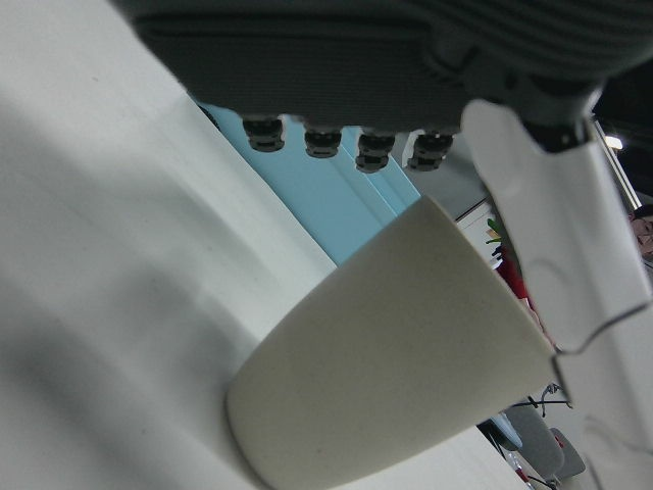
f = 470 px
Which of the spot at (368, 184) and the spot at (323, 395) is the camera farther from?
(A) the spot at (323, 395) (B) the spot at (368, 184)
B
please estimate depth for the spot at (427, 329)
(A) 0.284 meters (B) 0.133 meters
B
Of the spot at (595, 142) and the spot at (507, 375), which lies nearer to the camera?
(A) the spot at (595, 142) (B) the spot at (507, 375)
A
